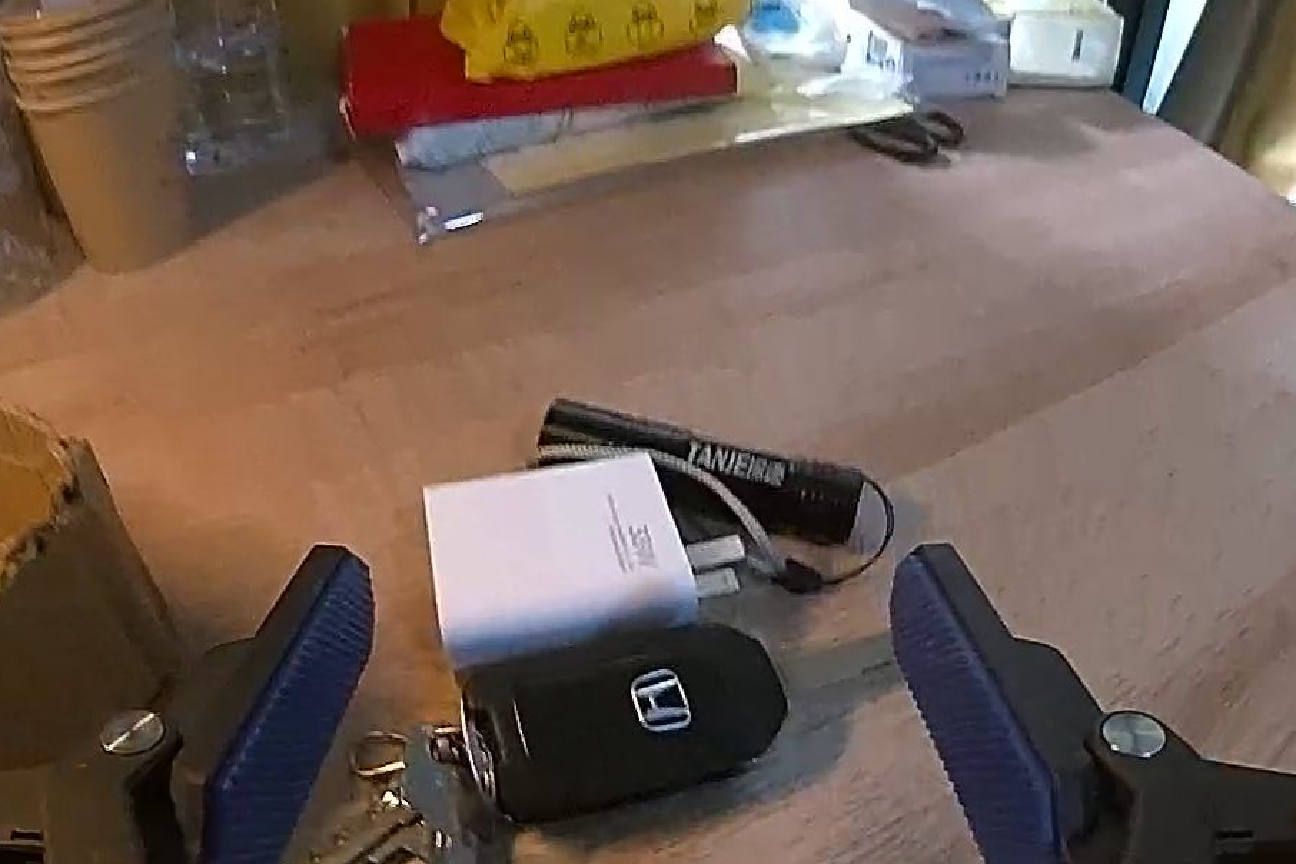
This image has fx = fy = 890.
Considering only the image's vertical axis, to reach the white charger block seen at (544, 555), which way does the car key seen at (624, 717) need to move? up
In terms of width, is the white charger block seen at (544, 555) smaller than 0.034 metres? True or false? False
